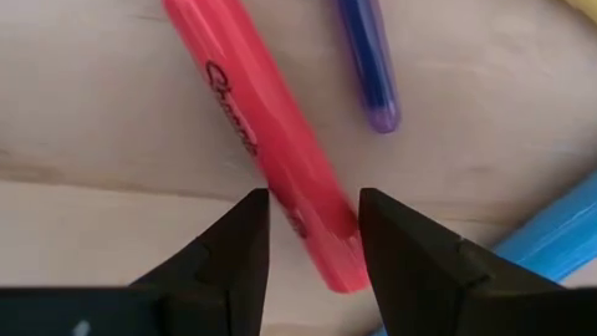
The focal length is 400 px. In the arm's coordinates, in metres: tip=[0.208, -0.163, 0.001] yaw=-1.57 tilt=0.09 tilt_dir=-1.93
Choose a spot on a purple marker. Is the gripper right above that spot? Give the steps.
Purple marker: at (352, 11)
Spot straight below the gripper: (318, 210)
Error right in the image ~ 0.008 m
Error up in the image ~ 0.051 m
Image right, in the arm's axes = (cos(yaw), sin(yaw)) = (cos(-1.57), sin(-1.57)) = (0.001, -1.000)
Image up, in the arm's axes = (-sin(yaw), cos(yaw)) = (1.000, 0.001)
Move = error right * image right + error up * image up = 0.008 * (0.001, -1.000) + 0.051 * (1.000, 0.001) = (0.051, -0.008) m
New position = tip + move = (0.208, -0.163) + (0.051, -0.008) = (0.259, -0.171) m
Distance to move = sqrt(0.051**2 + (-0.008)**2) = 0.052 m
Lined up (within 0.02 m)? 0.052 >= 0.02, so no
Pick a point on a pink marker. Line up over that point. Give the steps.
Pink marker: at (252, 136)
Spot straight below the gripper: (318, 210)
Error right in the image ~ -0.017 m
Error up in the image ~ 0.022 m
Image right, in the arm's axes = (cos(yaw), sin(yaw)) = (cos(-1.57), sin(-1.57)) = (0.001, -1.000)
Image up, in the arm's axes = (-sin(yaw), cos(yaw)) = (1.000, 0.001)
Move = error right * image right + error up * image up = -0.017 * (0.001, -1.000) + 0.022 * (1.000, 0.001) = (0.022, 0.017) m
New position = tip + move = (0.208, -0.163) + (0.022, 0.017) = (0.230, -0.146) m
Distance to move = sqrt(0.022**2 + 0.017**2) = 0.028 m
Lined up before the move (within 0.02 m)? 0.028 >= 0.02, so no
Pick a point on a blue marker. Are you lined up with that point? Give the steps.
Blue marker: at (576, 223)
Spot straight below the gripper: (318, 210)
Error right in the image ~ 0.073 m
Error up in the image ~ -0.006 m
Image right, in the arm's axes = (cos(yaw), sin(yaw)) = (cos(-1.57), sin(-1.57)) = (0.001, -1.000)
Image up, in the arm's axes = (-sin(yaw), cos(yaw)) = (1.000, 0.001)
Move = error right * image right + error up * image up = 0.073 * (0.001, -1.000) + (-0.006) * (1.000, 0.001) = (-0.006, -0.073) m
New position = tip + move = (0.208, -0.163) + (-0.006, -0.073) = (0.202, -0.236) m
Distance to move = sqrt((-0.006)**2 + (-0.073)**2) = 0.073 m
Lined up (within 0.02 m)? 0.073 >= 0.02, so no
